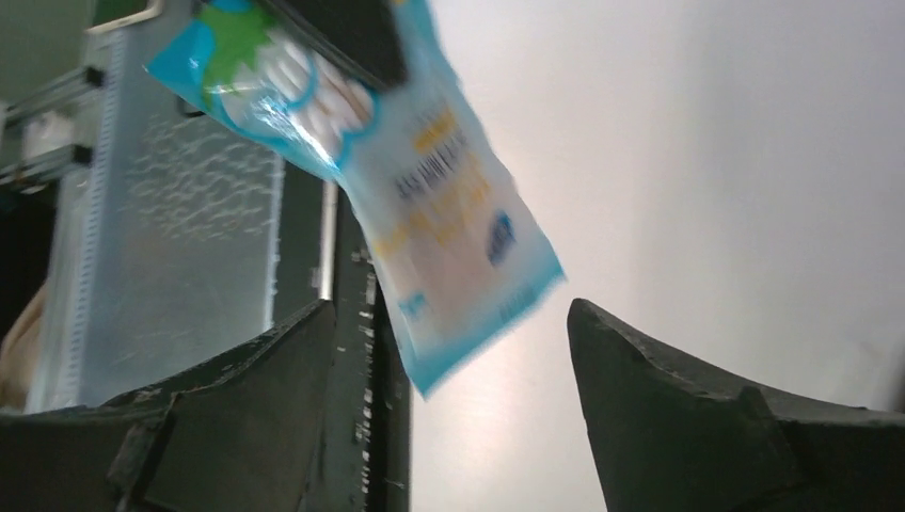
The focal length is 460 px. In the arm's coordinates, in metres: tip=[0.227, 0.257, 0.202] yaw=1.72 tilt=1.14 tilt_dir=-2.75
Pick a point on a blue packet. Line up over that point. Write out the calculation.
Blue packet: at (466, 264)
Going straight down, the gripper lands at: (483, 313)
Offset right in the image ≈ -0.002 m
Offset up in the image ≈ 0.018 m
Image right, in the arm's axes = (cos(yaw), sin(yaw)) = (cos(1.72), sin(1.72)) = (-0.149, 0.989)
Image up, in the arm's axes = (-sin(yaw), cos(yaw)) = (-0.989, -0.149)
Move = offset right × image right + offset up × image up = -0.002 × (-0.149, 0.989) + 0.018 × (-0.989, -0.149) = (-0.018, -0.005) m
Goal = tip + move = (0.227, 0.257) + (-0.018, -0.005) = (0.209, 0.252) m
Length of the move = √((-0.018)² + (-0.005)²) = 0.019 m
Already lined up (within 0.02 m)? 0.019 < 0.02, so yes
